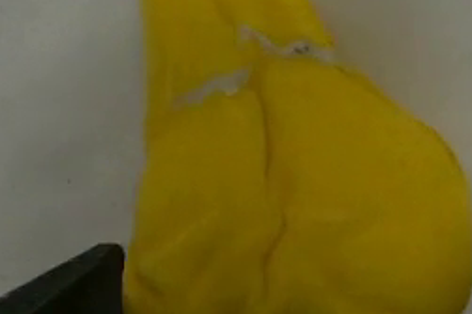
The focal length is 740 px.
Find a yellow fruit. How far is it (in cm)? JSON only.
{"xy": [303, 260], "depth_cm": 11.1}
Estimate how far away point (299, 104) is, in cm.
12.1
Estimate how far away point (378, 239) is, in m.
0.11
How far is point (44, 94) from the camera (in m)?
0.16
